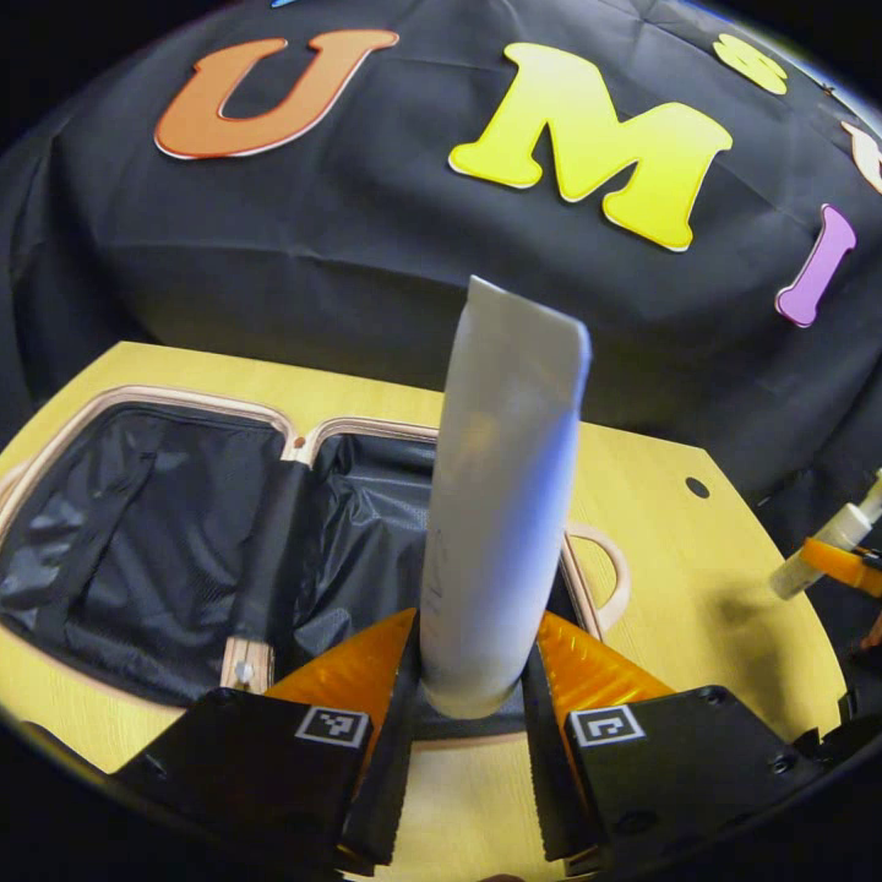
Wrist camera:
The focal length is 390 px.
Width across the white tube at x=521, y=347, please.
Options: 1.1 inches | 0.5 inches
1.1 inches
